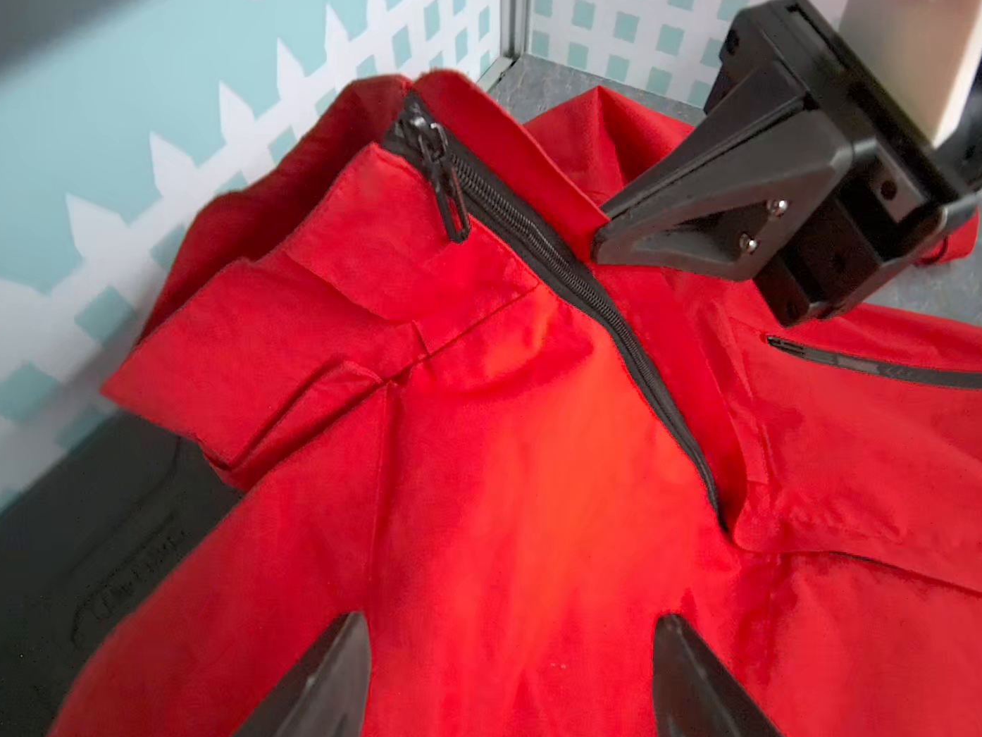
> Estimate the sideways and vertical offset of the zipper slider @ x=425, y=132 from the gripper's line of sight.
Left 2.4 cm and up 8.5 cm
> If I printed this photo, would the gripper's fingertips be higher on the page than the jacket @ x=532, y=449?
No
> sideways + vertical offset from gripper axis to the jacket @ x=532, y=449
Right 1.0 cm and down 2.2 cm
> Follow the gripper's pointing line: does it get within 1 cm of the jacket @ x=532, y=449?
No
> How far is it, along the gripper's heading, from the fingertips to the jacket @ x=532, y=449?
Approx. 9.3 cm
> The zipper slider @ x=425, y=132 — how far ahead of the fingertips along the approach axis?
Approx. 8.7 cm
